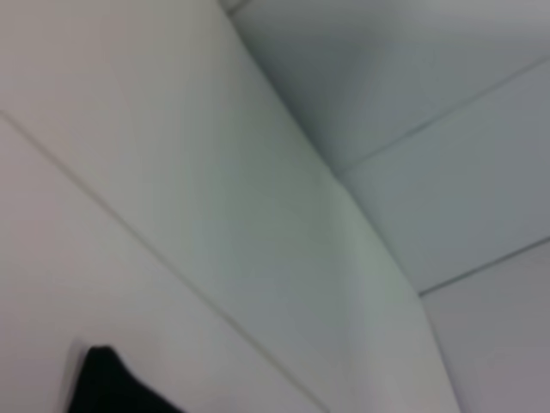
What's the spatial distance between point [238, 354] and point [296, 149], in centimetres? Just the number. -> 51.8
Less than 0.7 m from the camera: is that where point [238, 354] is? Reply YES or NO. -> YES.
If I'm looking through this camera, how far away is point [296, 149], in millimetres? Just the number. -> 852
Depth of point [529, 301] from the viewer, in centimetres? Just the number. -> 104.8
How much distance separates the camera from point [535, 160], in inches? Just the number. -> 39.8
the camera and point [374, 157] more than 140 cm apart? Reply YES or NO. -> NO.
